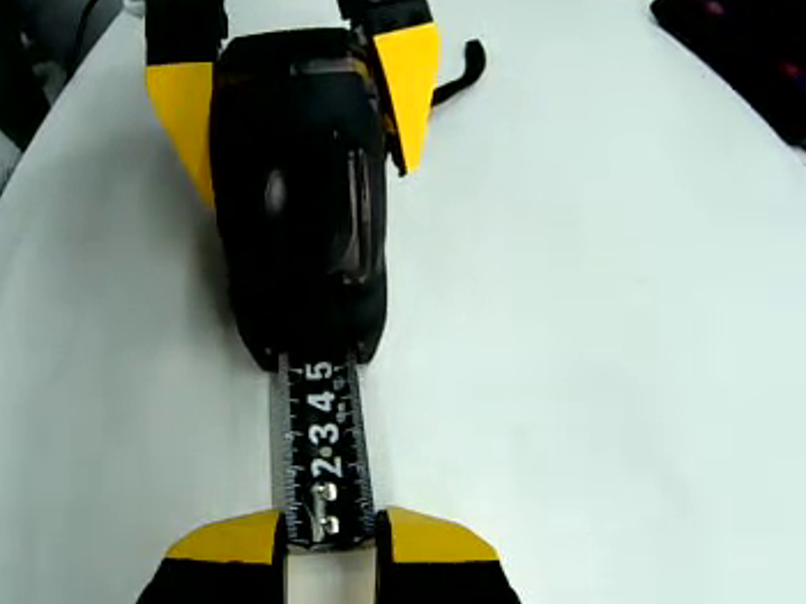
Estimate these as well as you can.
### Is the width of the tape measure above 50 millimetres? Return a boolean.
False

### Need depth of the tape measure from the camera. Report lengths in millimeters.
112

